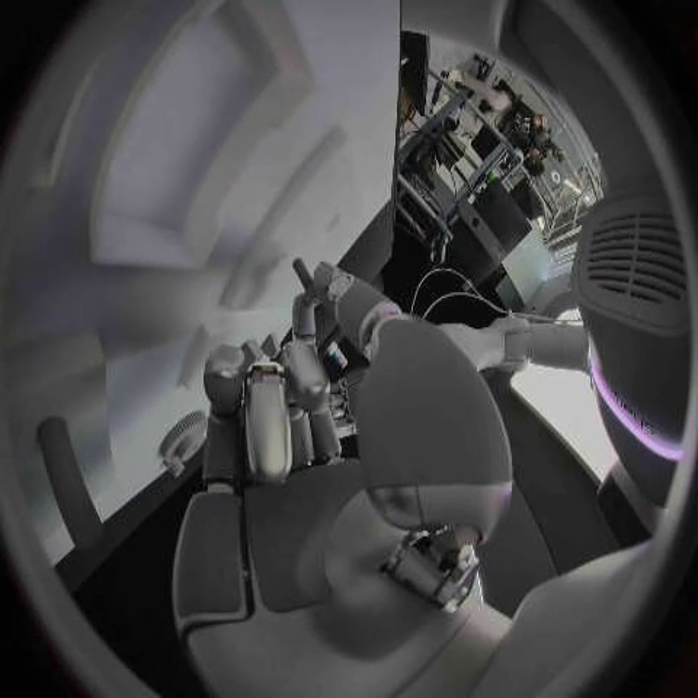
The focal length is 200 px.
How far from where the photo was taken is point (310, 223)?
12.8cm

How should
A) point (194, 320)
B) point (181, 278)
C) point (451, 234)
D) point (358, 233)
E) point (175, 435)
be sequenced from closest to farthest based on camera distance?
1. point (181, 278)
2. point (194, 320)
3. point (175, 435)
4. point (358, 233)
5. point (451, 234)

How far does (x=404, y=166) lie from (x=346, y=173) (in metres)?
1.095

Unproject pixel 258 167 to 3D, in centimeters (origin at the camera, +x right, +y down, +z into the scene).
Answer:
(-3.7, -6.2, 6.5)

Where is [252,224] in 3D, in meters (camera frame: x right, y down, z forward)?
(-0.047, -0.051, 0.087)

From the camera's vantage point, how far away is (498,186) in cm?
74.9

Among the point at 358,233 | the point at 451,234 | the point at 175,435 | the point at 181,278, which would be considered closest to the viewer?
the point at 181,278

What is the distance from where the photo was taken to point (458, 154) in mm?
822

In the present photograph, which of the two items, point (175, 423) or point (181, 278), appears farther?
point (175, 423)

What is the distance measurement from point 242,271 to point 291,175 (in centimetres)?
5.3

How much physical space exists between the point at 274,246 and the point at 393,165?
0.462ft

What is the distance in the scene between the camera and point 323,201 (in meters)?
0.120

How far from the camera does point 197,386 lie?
141mm

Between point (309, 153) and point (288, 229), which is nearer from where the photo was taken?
point (309, 153)

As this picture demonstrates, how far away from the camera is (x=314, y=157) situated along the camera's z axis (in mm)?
85

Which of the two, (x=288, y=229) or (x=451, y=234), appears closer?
(x=288, y=229)

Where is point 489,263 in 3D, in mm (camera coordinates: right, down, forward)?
(824, -380, 889)

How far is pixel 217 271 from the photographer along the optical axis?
8.8 centimetres

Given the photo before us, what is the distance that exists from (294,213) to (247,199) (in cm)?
3.7

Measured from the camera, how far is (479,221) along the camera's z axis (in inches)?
33.54

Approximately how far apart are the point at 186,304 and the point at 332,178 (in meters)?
0.106

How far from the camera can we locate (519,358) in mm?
366

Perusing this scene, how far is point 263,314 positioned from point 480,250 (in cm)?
119.8
